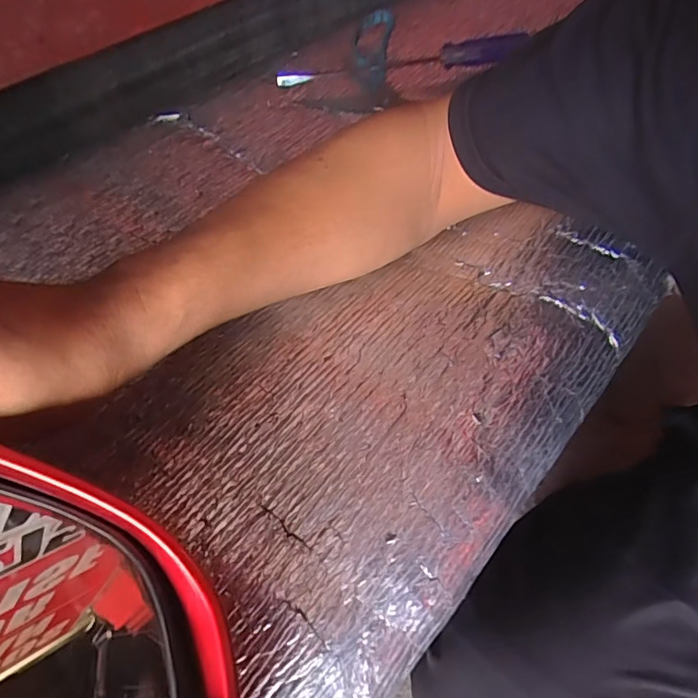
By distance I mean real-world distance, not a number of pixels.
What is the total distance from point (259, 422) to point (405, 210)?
159mm

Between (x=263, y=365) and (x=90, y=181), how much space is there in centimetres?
22.2

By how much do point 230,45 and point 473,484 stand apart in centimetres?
56.9

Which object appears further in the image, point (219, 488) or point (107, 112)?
point (107, 112)

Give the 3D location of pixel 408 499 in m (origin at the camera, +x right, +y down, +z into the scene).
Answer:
(0.029, 0.073, 0.236)

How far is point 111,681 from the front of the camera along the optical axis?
285 millimetres

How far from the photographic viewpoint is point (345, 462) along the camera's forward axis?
0.254 m

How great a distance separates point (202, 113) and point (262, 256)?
0.251 metres

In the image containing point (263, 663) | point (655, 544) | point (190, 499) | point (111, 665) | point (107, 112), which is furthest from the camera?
point (107, 112)

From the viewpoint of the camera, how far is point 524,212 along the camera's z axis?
1.134 feet

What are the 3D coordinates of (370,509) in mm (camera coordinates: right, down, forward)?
(11, 77, 236)

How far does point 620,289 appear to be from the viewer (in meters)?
0.290

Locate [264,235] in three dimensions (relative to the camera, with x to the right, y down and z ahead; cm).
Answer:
(-4.5, -6.1, 26.3)

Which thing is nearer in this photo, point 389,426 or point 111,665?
point 389,426

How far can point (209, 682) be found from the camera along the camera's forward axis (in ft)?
0.554

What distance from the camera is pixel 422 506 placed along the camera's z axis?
23.3 cm

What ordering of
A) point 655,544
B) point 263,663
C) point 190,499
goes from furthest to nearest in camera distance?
point 655,544
point 190,499
point 263,663

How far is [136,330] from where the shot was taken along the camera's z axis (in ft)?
0.741

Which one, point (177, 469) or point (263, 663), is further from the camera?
point (177, 469)

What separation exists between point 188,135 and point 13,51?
0.419 ft

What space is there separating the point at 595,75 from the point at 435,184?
10.3 centimetres

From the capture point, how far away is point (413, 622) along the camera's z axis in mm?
220

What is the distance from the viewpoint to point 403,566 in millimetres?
223
